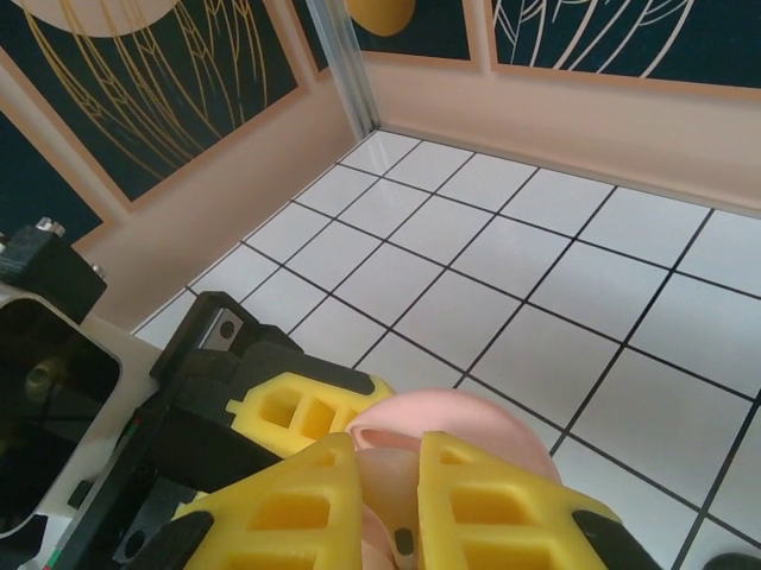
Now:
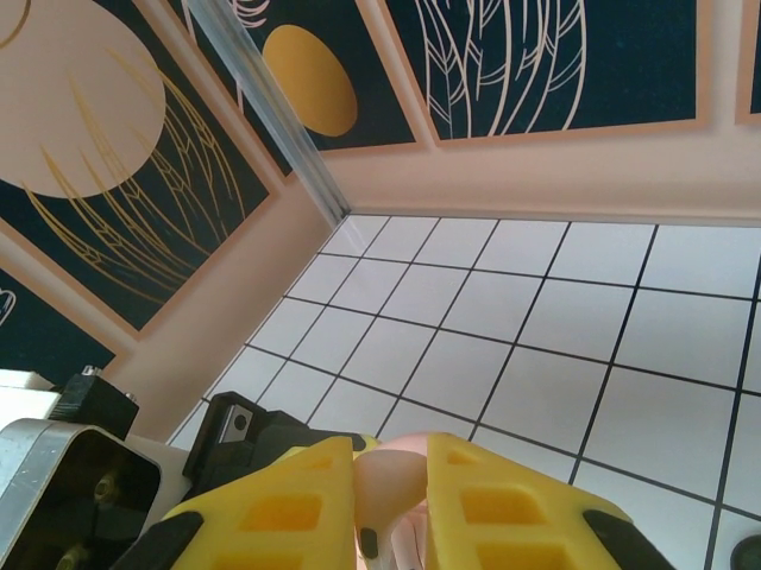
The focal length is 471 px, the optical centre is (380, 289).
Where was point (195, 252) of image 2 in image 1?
[206, 131]
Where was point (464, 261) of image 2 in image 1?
[490, 204]
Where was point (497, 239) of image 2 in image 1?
[532, 187]
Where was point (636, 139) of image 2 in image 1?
[723, 105]
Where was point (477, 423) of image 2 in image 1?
[465, 373]
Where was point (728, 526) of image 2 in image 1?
[708, 536]
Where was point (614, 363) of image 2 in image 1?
[627, 345]
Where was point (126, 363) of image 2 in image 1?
[112, 234]
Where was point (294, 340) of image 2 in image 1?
[292, 247]
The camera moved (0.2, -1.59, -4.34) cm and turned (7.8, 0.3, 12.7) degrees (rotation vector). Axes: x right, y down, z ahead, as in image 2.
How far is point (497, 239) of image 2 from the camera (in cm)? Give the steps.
Match in image 1: (532, 187)
Lens distortion: small
Without the rotation = (532, 187) rotated by (-7.8, -0.3, -12.7) degrees = (507, 223)
Shift in y = 223 − 239 = -16 px
Pixels from centre = 223 − 289 = -66 px
Depth = (focal length × move down − pixels from centre × move ahead) ÷ shift = (471 × (-1.59) − (-66) × (-4.34)) ÷ (-16) = (-748.89 − 286.44) ÷ (-16) = -1035.33 ÷ (-16) = 64.7 cm
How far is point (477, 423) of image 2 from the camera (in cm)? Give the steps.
Match in image 1: (465, 373)
Lens distortion: small
Without the rotation = (465, 373) rotated by (-7.8, -0.3, -12.7) degrees = (489, 419)
Shift in x = 489 − 477 = 12 px
Pixels from centre = 489 − 380 = 109 px
Depth = (focal length × move right − pixels from centre × move ahead) ÷ shift = (471 × 0.2 − 109 × (-4.34)) ÷ 12 = (94.2 − (-473.06)) ÷ 12 = 567.26 ÷ 12 = 47.3 cm
